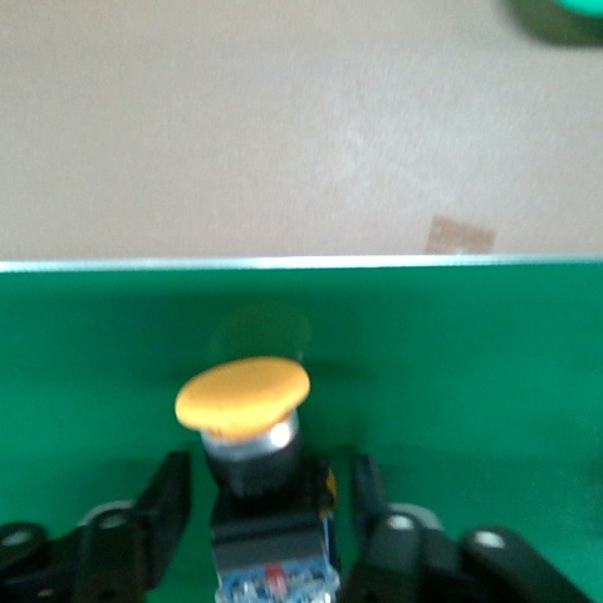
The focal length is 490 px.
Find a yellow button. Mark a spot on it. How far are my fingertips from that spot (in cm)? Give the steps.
Where the fingertips would meet: pixel (273, 480), depth ≈ 16.4 cm
Yellow button: pixel (234, 401), depth ≈ 13.1 cm
Forward = object depth − fingertip depth = 13.1 − 16.4 = -3.3 cm
Right of the fingertips ≈ -0.8 cm
Down from the fingertips ≈ -3.3 cm
Straight-line distance = √(forward² + right² + down²) = √((-3.3)² + (-0.8)² + (-3.3)²) = 4.7 cm
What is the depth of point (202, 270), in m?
0.15
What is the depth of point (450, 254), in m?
0.22
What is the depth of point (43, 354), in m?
0.15
